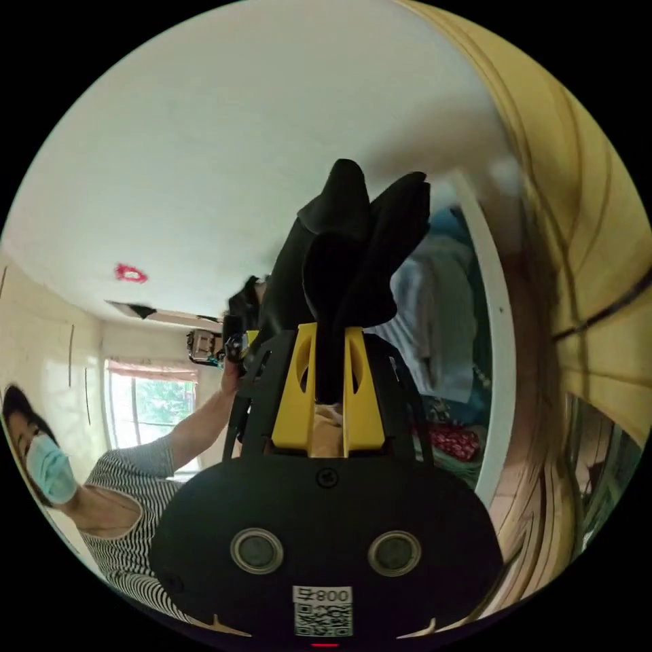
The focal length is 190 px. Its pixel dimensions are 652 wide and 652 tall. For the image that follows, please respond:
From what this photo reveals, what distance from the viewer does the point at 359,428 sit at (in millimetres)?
66

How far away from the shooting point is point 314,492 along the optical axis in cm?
4.2
